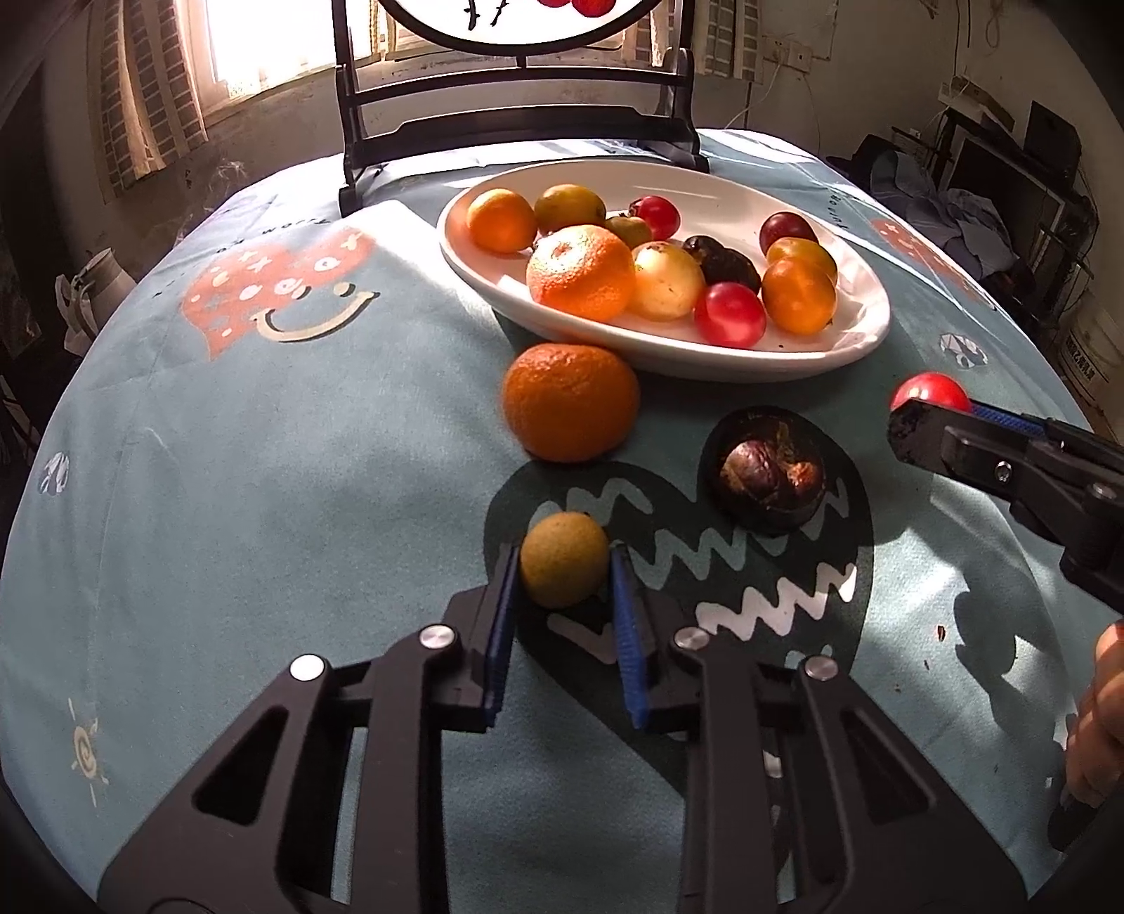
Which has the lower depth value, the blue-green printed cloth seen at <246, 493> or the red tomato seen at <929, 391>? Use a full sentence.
Of the red tomato seen at <929, 391> and the blue-green printed cloth seen at <246, 493>, the one nearer the lens is the red tomato.
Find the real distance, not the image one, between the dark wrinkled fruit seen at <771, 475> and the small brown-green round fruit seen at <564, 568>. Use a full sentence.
The estimated distance from the small brown-green round fruit seen at <564, 568> to the dark wrinkled fruit seen at <771, 475> is 7.0 centimeters.
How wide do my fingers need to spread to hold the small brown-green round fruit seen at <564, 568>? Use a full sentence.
The true width of the small brown-green round fruit seen at <564, 568> is 2.4 centimeters.
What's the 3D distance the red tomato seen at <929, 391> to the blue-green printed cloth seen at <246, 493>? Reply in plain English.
Straight-line distance, the red tomato seen at <929, 391> to the blue-green printed cloth seen at <246, 493>: 23.6 centimeters.
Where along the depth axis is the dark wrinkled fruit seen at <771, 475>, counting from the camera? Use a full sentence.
The dark wrinkled fruit seen at <771, 475> lies at roughly 12.4 centimeters from the camera.
